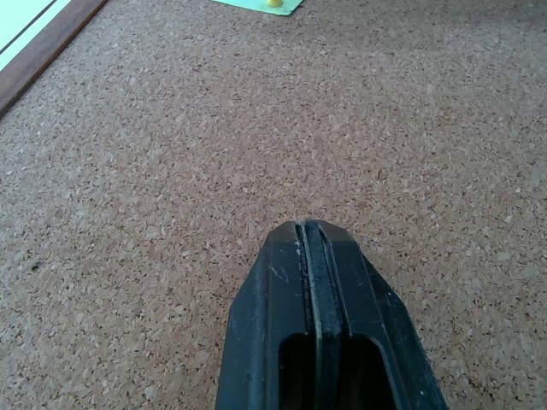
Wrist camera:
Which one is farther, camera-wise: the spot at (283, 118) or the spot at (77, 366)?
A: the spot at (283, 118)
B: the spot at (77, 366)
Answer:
A
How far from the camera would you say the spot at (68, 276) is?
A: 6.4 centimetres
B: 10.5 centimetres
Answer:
B
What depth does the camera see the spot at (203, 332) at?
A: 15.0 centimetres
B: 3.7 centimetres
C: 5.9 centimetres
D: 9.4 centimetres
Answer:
D
